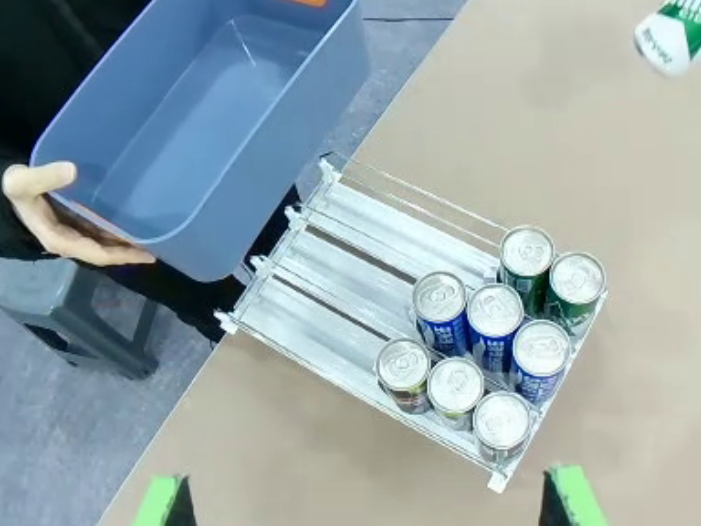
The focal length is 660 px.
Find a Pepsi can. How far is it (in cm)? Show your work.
Location: (437, 296)
Edges: (417, 315), (464, 313)
Span in the image = √((464 - 417)² + (315 - 313)²) = 47 px
Actual span ≈ 4.3 cm
Depth = focal length × actual span / span in the image = 660 × 4.3 / 47 = 60.4 cm
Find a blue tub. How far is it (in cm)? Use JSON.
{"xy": [214, 99], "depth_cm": 61.7}
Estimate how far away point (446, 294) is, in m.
0.600
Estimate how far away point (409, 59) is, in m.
2.067
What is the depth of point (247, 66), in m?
0.628
